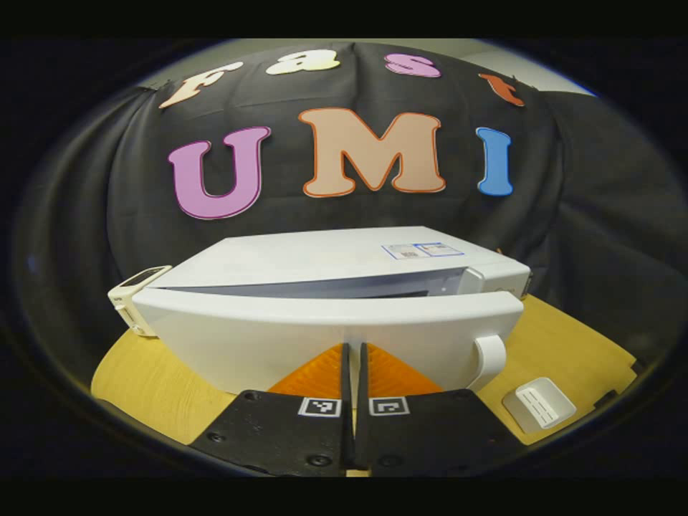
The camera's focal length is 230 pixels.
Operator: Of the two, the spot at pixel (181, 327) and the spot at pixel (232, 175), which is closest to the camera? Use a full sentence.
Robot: From the camera's viewpoint, the closer of the spot at pixel (181, 327) and the spot at pixel (232, 175) is the spot at pixel (181, 327).
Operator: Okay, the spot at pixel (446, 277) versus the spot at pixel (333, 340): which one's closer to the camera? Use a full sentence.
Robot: Measured from the camera, the closer of the spot at pixel (446, 277) and the spot at pixel (333, 340) is the spot at pixel (333, 340).
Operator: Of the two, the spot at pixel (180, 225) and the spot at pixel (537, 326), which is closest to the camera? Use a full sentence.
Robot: From the camera's viewpoint, the closer of the spot at pixel (180, 225) and the spot at pixel (537, 326) is the spot at pixel (537, 326).
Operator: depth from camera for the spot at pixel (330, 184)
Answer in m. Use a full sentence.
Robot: The distance from the camera to the spot at pixel (330, 184) is 0.507m.
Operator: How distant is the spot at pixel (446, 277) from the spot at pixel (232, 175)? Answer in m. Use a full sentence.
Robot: The spot at pixel (232, 175) and the spot at pixel (446, 277) are 0.518m apart.
